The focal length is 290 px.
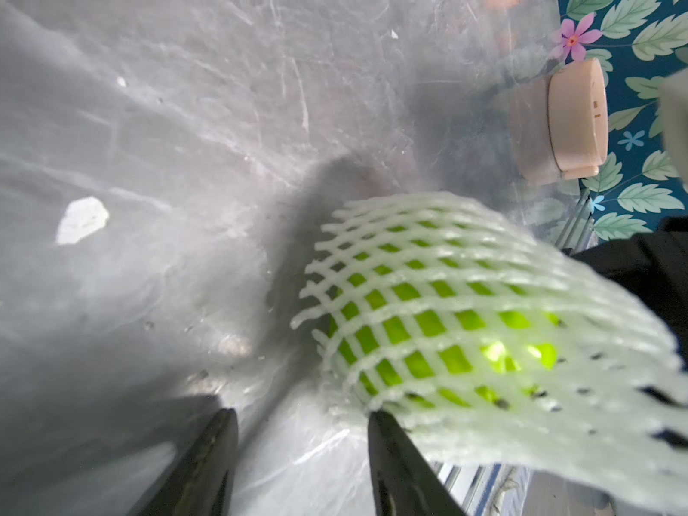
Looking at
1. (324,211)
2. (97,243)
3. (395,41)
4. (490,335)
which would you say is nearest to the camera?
(97,243)

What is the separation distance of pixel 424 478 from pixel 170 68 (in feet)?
0.407

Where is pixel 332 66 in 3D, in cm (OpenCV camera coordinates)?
(-0.6, -8.1, 13.0)

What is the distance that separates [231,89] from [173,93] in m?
0.020

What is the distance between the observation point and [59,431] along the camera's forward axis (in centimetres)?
6.1

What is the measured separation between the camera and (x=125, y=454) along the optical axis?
0.233 feet

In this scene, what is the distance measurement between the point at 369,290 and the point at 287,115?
2.80 inches

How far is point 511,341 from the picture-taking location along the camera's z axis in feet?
0.293

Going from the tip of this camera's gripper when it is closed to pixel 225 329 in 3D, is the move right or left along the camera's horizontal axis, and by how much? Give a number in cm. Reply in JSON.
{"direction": "left", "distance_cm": 2.7}

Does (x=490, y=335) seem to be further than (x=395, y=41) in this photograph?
No

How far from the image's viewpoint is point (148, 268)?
7.6cm

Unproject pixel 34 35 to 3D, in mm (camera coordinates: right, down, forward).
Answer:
(-74, -50, 60)

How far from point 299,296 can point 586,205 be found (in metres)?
0.642

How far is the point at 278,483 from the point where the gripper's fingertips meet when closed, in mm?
32

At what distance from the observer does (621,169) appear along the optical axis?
0.561m

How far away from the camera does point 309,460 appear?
115 mm

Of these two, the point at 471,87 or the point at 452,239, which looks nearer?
the point at 452,239

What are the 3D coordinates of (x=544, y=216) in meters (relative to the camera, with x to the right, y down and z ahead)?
(0.230, -0.045, 0.370)

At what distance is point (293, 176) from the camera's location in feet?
0.372

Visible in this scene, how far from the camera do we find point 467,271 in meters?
0.094

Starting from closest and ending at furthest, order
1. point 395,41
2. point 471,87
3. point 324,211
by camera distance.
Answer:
point 324,211, point 395,41, point 471,87

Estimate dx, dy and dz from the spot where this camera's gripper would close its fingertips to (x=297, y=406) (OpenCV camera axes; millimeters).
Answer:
(-7, 4, 17)

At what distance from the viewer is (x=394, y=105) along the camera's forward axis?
6.43 inches

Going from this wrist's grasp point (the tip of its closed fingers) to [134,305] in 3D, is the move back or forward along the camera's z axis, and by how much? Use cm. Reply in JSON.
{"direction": "back", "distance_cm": 2.1}

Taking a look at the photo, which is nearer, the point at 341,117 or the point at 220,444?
the point at 220,444
